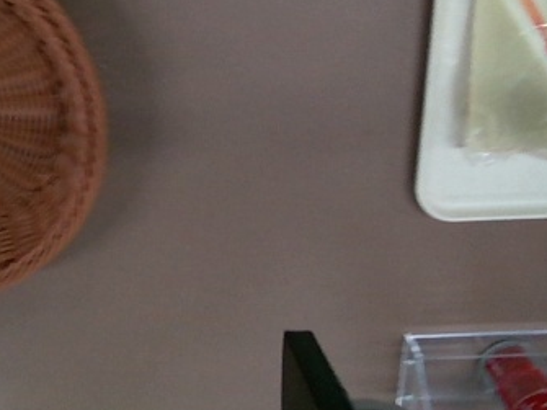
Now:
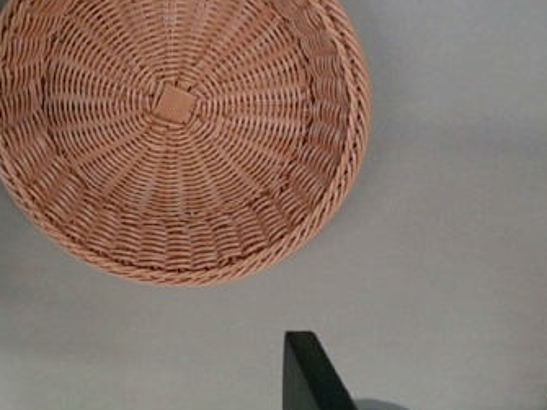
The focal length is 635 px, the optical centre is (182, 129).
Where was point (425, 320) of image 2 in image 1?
[246, 302]
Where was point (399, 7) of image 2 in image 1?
out of view
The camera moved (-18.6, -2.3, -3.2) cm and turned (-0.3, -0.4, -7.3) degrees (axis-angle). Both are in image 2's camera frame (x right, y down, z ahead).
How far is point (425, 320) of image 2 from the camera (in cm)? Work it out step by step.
In image 1: (246, 302)
Lens distortion: small
Without the rotation = (246, 302) rotated by (0.3, 0.4, 7.3) degrees = (228, 306)
Disparity in x = 228 − 425 = -197 px
Pixels from centre = 228 − 182 = 46 px
Depth = (focal length × move right − pixels from centre × move ahead) / disparity = (635 × (-18.6) − 46 × (-3.2)) / (-197) = (-11811 − (-147.2)) / (-197) = -11663.8 / (-197) = 59.2 cm
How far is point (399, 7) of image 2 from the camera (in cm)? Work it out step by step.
In image 1: out of view, so can't triangulate
Depth by eye ≈ 48.8 cm
